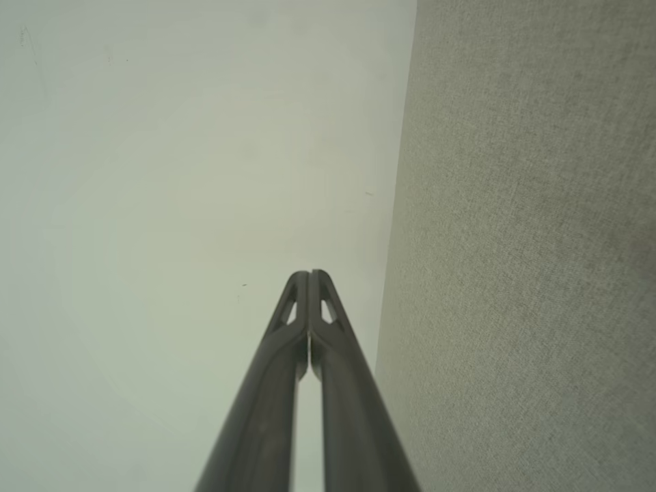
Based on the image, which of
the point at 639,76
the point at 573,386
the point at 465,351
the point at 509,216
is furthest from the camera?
the point at 465,351

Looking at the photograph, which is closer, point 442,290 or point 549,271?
point 549,271

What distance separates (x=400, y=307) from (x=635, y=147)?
0.274m

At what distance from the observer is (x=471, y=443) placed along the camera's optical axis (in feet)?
0.749

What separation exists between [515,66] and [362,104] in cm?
32.0

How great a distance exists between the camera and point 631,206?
12.7 centimetres

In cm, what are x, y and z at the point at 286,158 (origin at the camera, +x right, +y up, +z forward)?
(-6.1, 12.8, 49.8)

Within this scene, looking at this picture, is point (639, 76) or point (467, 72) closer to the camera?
point (639, 76)

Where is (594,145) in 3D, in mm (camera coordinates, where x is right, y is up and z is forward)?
(112, 42, 142)

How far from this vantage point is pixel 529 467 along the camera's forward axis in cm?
17.5

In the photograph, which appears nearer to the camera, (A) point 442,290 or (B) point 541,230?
(B) point 541,230

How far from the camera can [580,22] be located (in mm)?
148

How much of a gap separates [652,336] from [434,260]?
0.171m

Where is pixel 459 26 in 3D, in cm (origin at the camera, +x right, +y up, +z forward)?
(9.4, 15.8, 25.0)

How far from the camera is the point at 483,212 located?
0.710ft

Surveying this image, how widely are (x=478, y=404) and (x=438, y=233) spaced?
13.4cm

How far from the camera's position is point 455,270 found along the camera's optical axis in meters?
0.252

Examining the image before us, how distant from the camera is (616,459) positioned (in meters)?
0.129

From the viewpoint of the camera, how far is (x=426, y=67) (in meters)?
0.314

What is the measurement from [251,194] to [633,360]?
467 mm

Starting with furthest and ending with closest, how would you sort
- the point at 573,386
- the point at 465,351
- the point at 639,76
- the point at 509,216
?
the point at 465,351, the point at 509,216, the point at 573,386, the point at 639,76

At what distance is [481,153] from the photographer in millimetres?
221

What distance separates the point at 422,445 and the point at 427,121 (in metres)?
0.304
